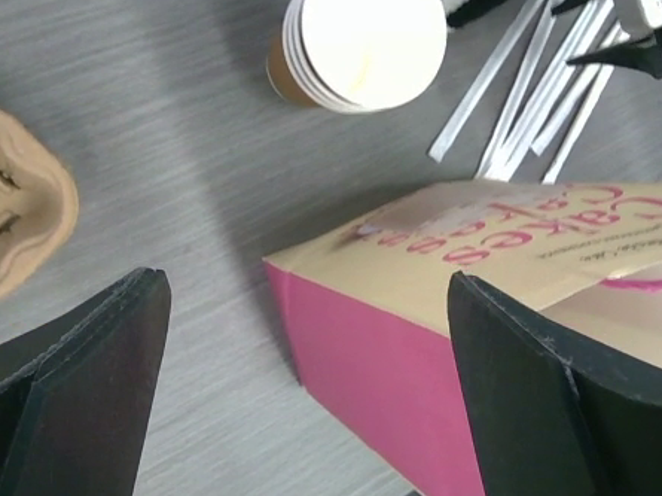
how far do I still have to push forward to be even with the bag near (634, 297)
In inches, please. 4.7 in
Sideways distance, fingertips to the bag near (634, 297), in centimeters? 21.7 cm right
